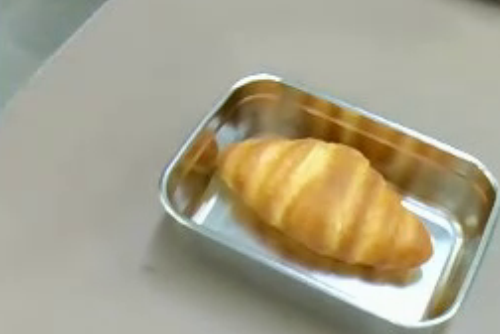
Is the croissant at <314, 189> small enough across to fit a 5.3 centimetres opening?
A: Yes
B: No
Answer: B
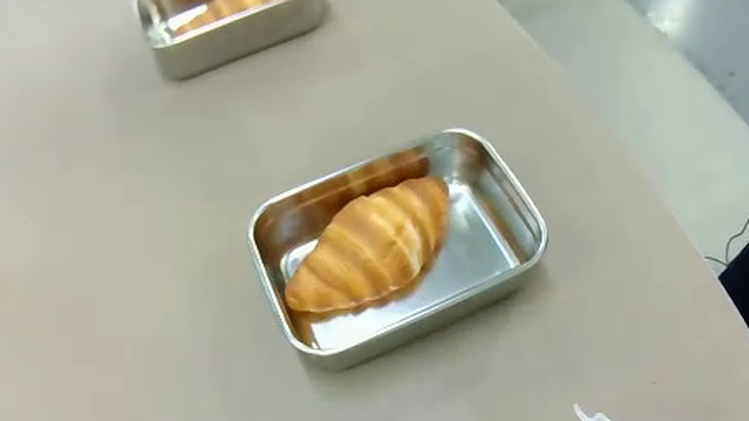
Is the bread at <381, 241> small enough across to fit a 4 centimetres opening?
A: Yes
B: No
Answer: B
